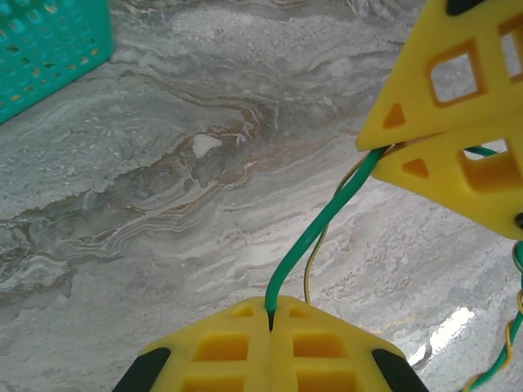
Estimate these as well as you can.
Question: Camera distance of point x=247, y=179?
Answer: 23.2 centimeters

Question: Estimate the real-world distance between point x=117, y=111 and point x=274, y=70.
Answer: 12.8 centimeters

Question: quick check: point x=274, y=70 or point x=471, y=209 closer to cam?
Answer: point x=471, y=209

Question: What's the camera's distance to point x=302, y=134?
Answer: 24.6 centimeters

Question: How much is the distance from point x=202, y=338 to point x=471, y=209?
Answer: 6.5 centimeters

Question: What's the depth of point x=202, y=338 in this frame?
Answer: 7.0 centimeters

